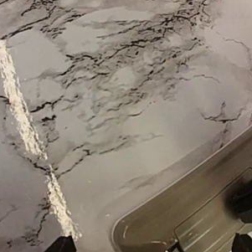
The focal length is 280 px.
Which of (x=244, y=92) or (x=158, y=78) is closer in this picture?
(x=158, y=78)

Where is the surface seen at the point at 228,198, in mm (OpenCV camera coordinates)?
(49, 36, 129)

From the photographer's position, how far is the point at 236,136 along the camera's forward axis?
0.544ft

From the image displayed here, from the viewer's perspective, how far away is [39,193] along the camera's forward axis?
123 millimetres

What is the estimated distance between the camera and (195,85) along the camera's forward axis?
16.2 centimetres

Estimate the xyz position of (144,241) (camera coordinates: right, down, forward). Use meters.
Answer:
(0.007, 0.050, 0.115)

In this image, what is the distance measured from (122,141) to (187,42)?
75 millimetres

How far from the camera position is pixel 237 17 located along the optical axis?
0.186m

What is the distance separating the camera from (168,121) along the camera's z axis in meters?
0.151

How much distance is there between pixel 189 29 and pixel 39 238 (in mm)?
147

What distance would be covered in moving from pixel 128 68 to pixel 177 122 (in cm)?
4.0

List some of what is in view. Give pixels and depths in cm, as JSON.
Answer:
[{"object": "remote control", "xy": [192, 202], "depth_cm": 12.5}, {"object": "marble table", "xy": [88, 23], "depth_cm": 14.5}]

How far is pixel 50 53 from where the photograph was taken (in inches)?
5.35

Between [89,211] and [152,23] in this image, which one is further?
[152,23]

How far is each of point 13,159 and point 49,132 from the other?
21 mm

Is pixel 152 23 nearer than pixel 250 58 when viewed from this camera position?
Yes

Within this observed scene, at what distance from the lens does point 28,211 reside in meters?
0.120

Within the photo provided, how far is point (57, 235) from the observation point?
0.122m
